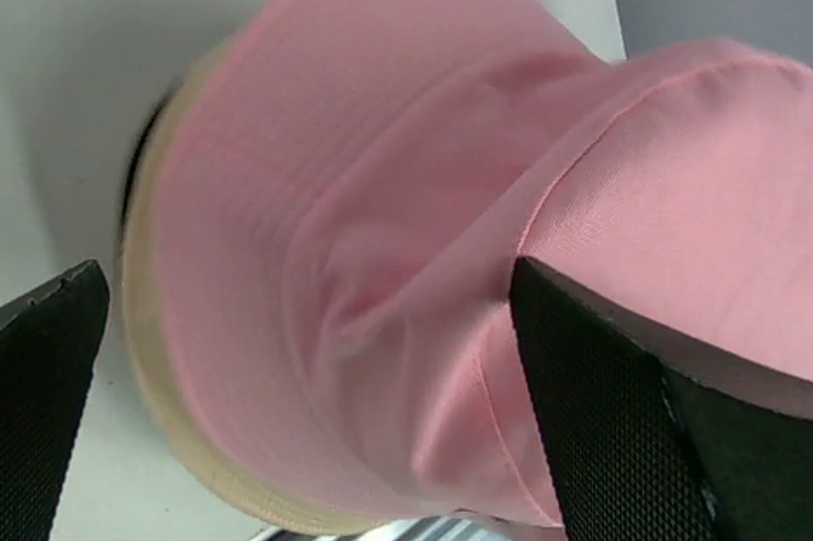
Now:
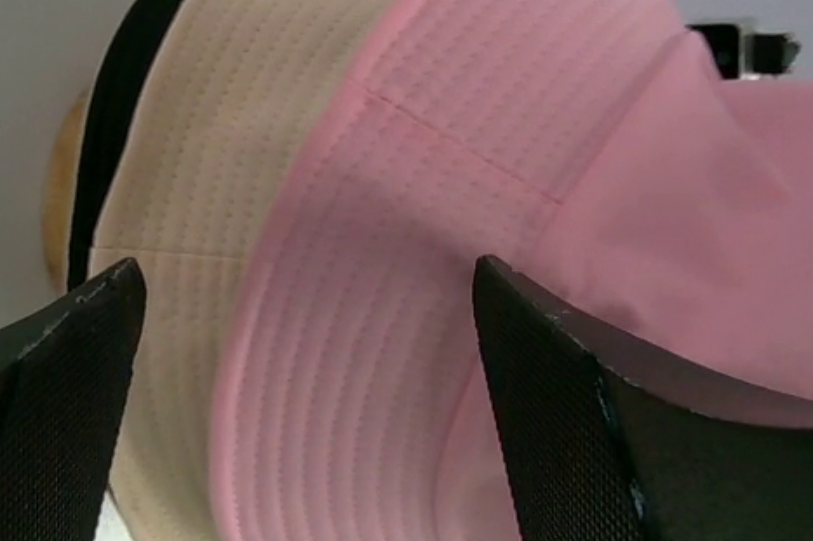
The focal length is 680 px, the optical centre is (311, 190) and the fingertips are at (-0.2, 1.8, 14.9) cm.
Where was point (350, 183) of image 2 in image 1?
[181, 196]
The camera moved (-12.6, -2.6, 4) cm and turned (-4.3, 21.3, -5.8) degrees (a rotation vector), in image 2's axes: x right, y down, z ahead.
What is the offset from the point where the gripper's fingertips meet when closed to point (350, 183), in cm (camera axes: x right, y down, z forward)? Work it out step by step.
Match in image 1: (181, 196)
Lens distortion: small
Corrected for the turn = (181, 196) rotated by (4.3, -21.3, 5.8) degrees = (-114, 112)
Disparity in x = -114 − 350 = -464 px
Pixels from centre = -114 − 311 = -425 px
Depth = (focal length × move right − pixels from centre × move ahead) ÷ disparity = (680 × (-12.6) − (-425) × 4) ÷ (-464) = (-8568 − (-1700)) ÷ (-464) = -6868 ÷ (-464) = 14.8 cm
Right of the camera = (x − centre x) × depth ÷ focal length = (350 − 311) × 14.8 ÷ 680 = 0.8 cm
Down from the camera = (y − centre y) × depth ÷ focal length = (183 − 190) × 14.8 ÷ 680 = -0.2 cm
From the fingertips = (right, down, depth) − fingertips = (0.8, -0.2, 14.8) − (-0.2, 1.8, 14.9) = (1.0, -2.0, -0.1) cm
Is that point where the fingertips would close? maybe
